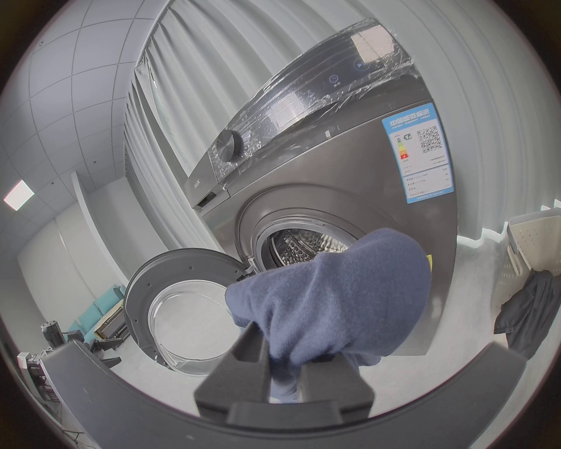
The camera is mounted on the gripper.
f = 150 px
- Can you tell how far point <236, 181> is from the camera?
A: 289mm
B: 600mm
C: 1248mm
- A
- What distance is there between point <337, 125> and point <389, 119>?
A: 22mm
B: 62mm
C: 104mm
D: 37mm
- B
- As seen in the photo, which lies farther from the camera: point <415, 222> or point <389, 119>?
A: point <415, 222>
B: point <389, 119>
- A
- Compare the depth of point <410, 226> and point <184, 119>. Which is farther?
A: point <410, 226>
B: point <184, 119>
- B
